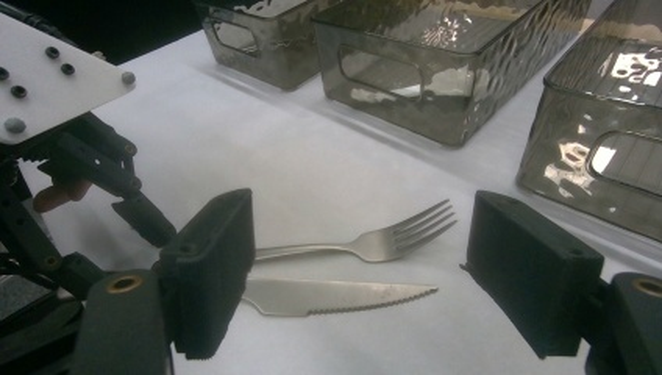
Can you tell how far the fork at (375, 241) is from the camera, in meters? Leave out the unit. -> 0.213
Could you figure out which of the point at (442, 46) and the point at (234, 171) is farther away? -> point at (442, 46)
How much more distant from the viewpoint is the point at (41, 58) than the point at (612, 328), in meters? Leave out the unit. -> 0.080
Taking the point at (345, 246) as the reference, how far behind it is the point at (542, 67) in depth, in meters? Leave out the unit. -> 0.111
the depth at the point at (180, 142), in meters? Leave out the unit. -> 0.320
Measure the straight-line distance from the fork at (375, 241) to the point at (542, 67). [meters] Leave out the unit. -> 0.256
